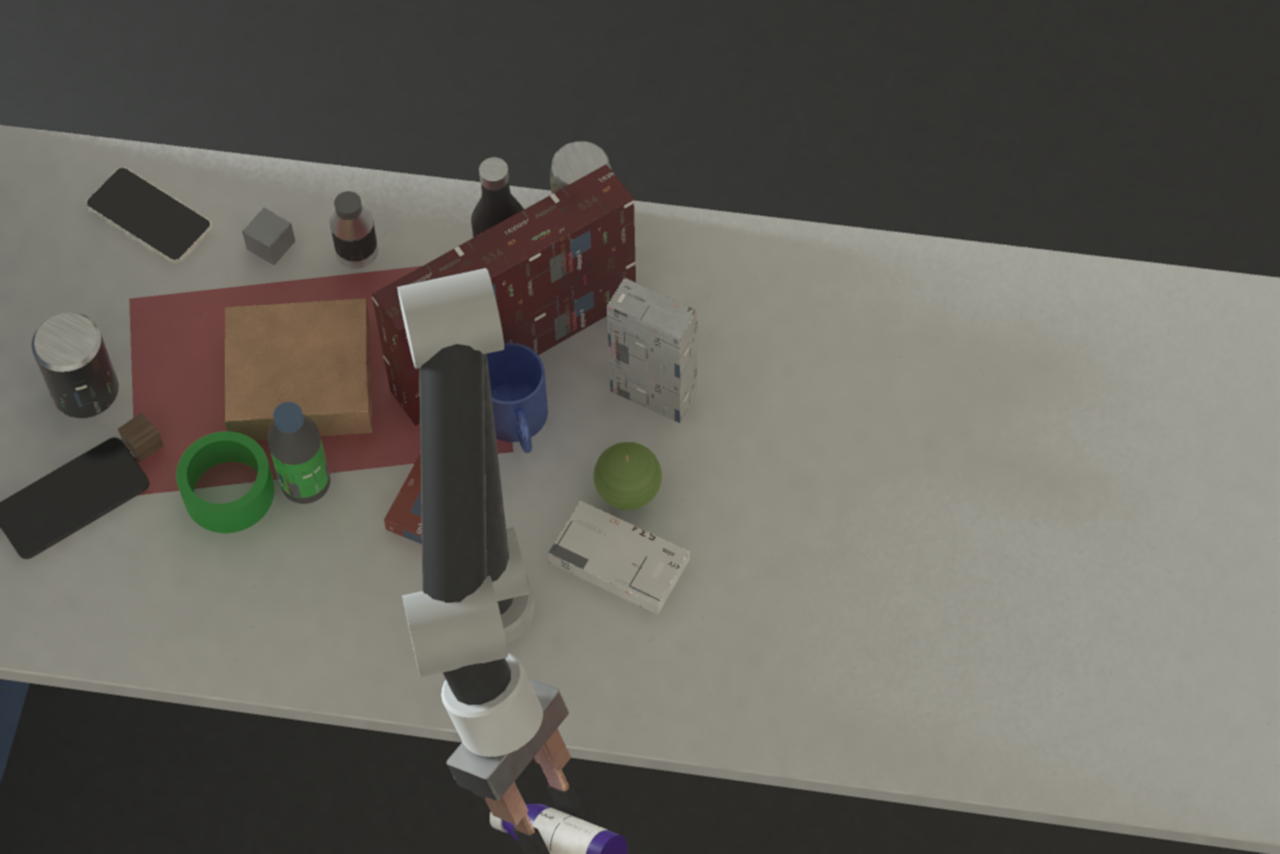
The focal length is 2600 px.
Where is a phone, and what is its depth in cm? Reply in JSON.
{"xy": [71, 497], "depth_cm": 279.0}
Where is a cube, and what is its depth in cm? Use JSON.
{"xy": [140, 437], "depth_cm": 279.8}
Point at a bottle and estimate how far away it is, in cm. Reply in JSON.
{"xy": [298, 454], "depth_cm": 270.1}
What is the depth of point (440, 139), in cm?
409.2
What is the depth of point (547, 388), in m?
2.860
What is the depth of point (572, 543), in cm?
274.0
